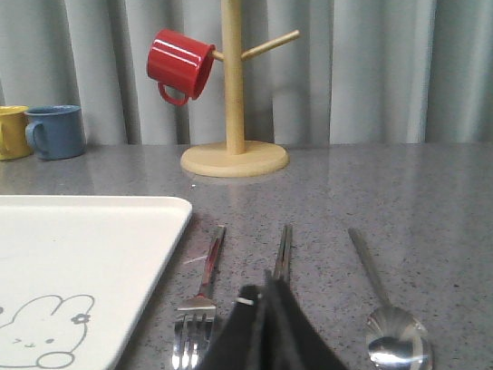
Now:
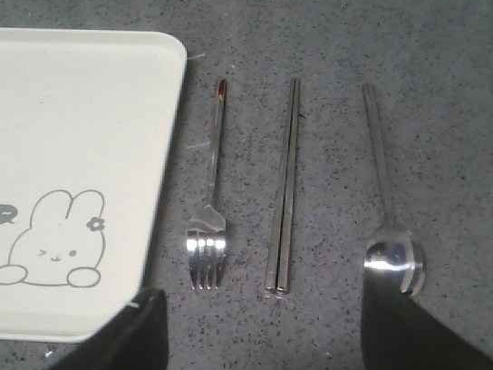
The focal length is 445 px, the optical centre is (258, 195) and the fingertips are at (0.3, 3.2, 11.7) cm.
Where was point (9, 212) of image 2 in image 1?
out of view
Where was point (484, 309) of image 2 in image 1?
out of view
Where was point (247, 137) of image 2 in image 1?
[243, 260]
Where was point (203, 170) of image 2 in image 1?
[198, 281]
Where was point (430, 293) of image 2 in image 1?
out of view
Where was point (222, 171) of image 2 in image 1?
[216, 282]
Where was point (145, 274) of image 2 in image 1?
[122, 356]
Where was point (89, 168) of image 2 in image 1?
[85, 280]
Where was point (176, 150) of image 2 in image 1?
[173, 269]
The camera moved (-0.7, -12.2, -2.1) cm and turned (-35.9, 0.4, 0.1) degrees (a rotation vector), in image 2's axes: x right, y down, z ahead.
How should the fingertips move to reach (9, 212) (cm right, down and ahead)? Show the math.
In image 1: out of view, so can't triangulate
Depth ≈ 30.3 cm
Right of the camera ≈ -16.7 cm
Down from the camera ≈ 1.2 cm
Offset = (right, down, depth) - fingertips = (-16.7, 1.2, 30.3) - (0.3, 3.2, 11.7) = (-17.0, -2.0, 18.6) cm
Between the fingers? no
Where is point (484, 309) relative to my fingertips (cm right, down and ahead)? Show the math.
In image 1: out of view, so can't triangulate
Depth ≈ 26.3 cm
Right of the camera ≈ 13.2 cm
Down from the camera ≈ 6.7 cm
Offset = (right, down, depth) - fingertips = (13.2, 6.7, 26.3) - (0.3, 3.2, 11.7) = (12.9, 3.5, 14.6) cm
Between the fingers? no
